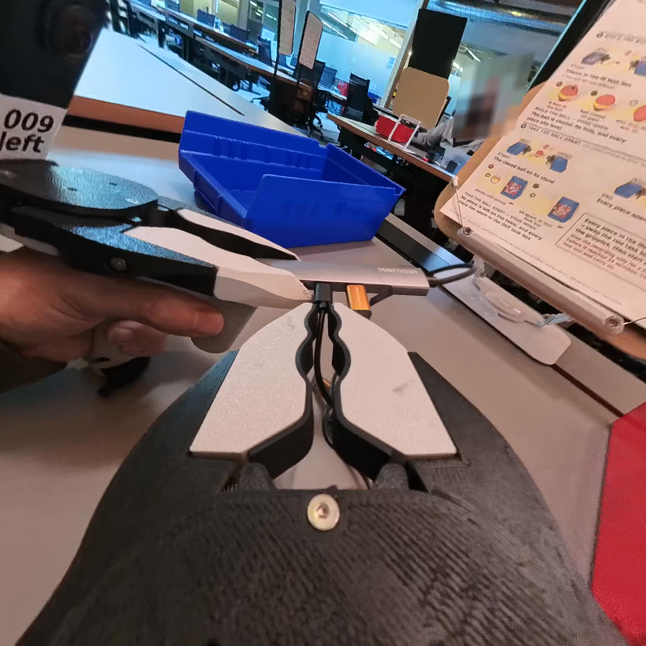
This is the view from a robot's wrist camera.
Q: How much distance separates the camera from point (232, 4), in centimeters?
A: Approximately 466.1cm.
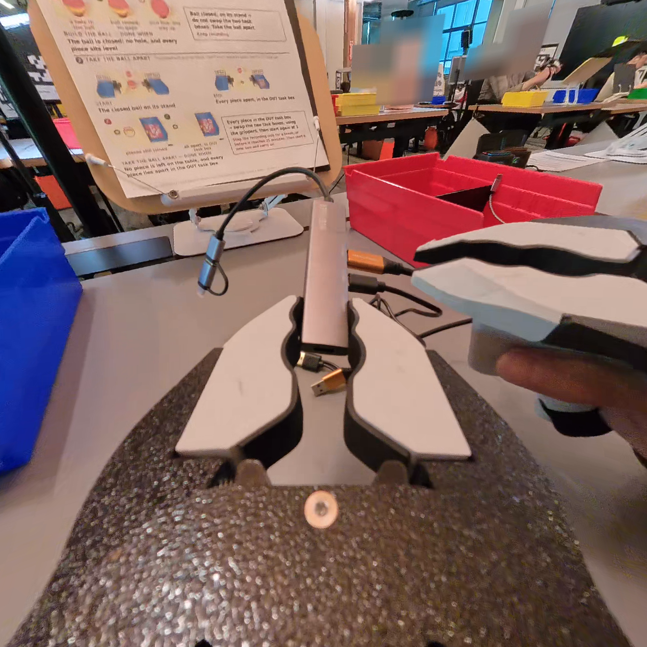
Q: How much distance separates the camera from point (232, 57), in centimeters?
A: Approximately 35.6cm.
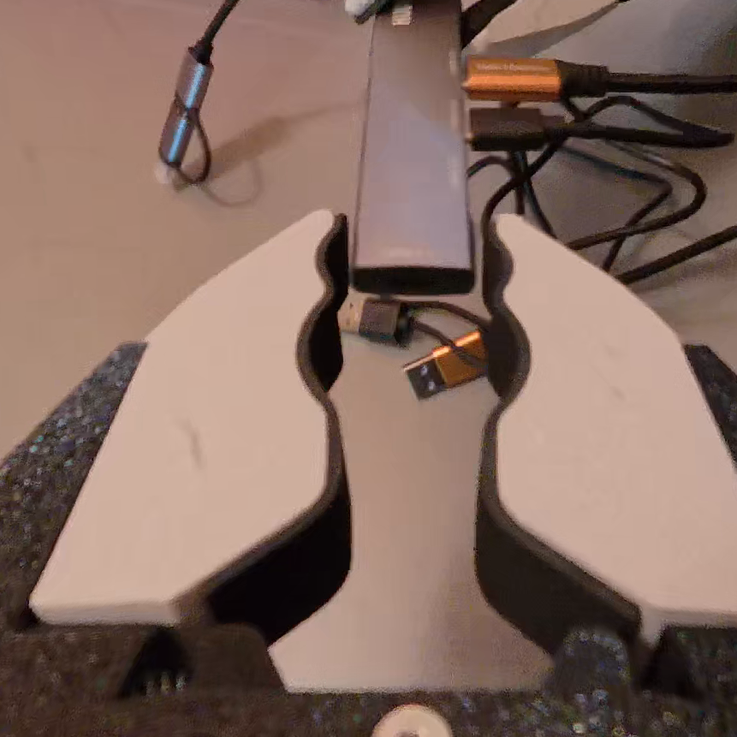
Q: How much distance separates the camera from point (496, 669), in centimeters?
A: Approximately 21.3cm.
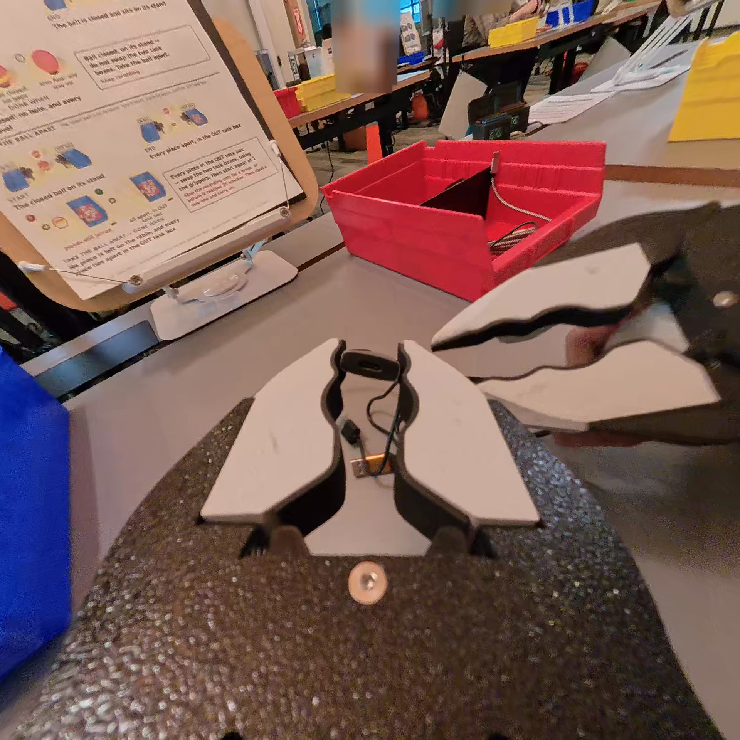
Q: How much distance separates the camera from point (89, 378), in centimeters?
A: Approximately 41.2cm.
